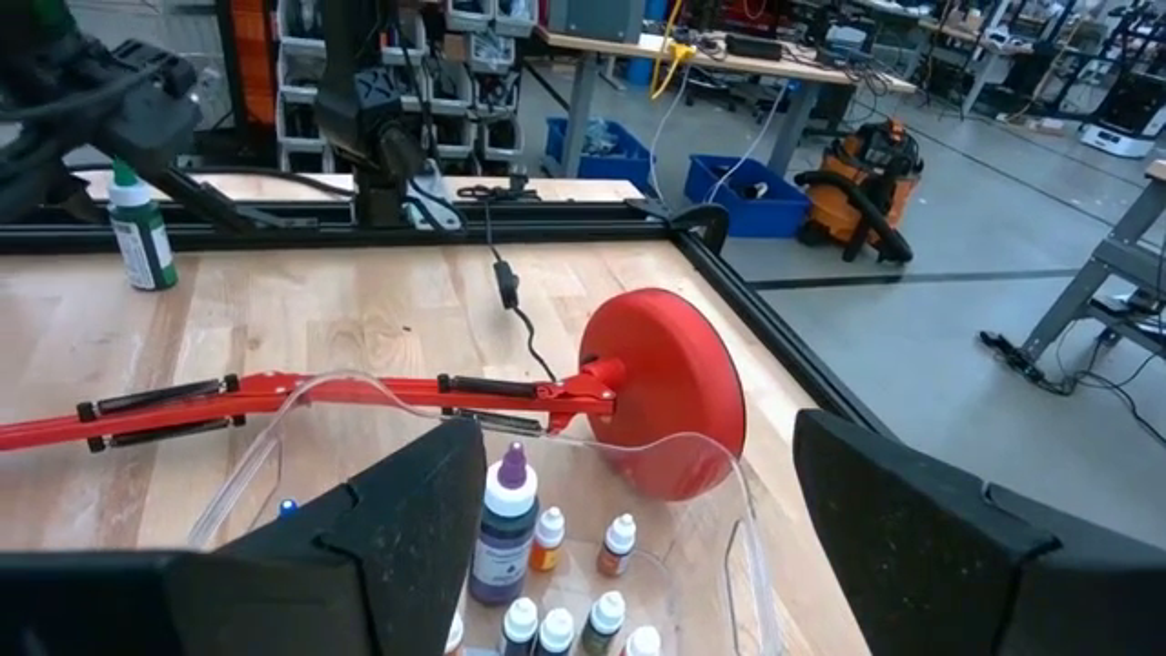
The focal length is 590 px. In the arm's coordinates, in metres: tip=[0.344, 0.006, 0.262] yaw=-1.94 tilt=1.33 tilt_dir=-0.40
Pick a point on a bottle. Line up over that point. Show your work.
Bottle: at (512, 481)
Spot straight below the gripper: below the picture
Offset right in the picture ≈ -0.026 m
Offset up in the picture ≈ 0.125 m
Picture right, in the arm's axes = (cos(yaw), sin(yaw)) = (cos(-1.94), sin(-1.94)) = (-0.361, -0.933)
Picture up, in the arm's axes = (-sin(yaw), cos(yaw)) = (0.933, -0.361)
Move = offset right × picture right + offset up × picture up = -0.026 × (-0.361, -0.933) + 0.125 × (0.933, -0.361) = (0.126, -0.021) m
New position = tip + move = (0.344, 0.006) + (0.126, -0.021) = (0.470, -0.015) m
Distance to move = √(0.126² + (-0.021)²) = 0.128 m
Lined up before the move (within 0.02 m)? 0.128 ≥ 0.02, so no
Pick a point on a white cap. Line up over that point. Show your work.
White cap: at (622, 531)
Spot straight below the gripper: below the picture
Offset right in the picture ≈ 0.045 m
Offset up in the picture ≈ 0.153 m
Picture right, in the arm's axes = (cos(yaw), sin(yaw)) = (cos(-1.94), sin(-1.94)) = (-0.361, -0.933)
Picture up, in the arm's axes = (-sin(yaw), cos(yaw)) = (0.933, -0.361)
Move = offset right × picture right + offset up × picture up = 0.045 × (-0.361, -0.933) + 0.153 × (0.933, -0.361) = (0.127, -0.097) m
New position = tip + move = (0.344, 0.006) + (0.127, -0.097) = (0.471, -0.091) m
Distance to move = √(0.127² + (-0.097)²) = 0.160 m
Lined up before the move (within 0.02 m)? 0.160 ≥ 0.02, so no
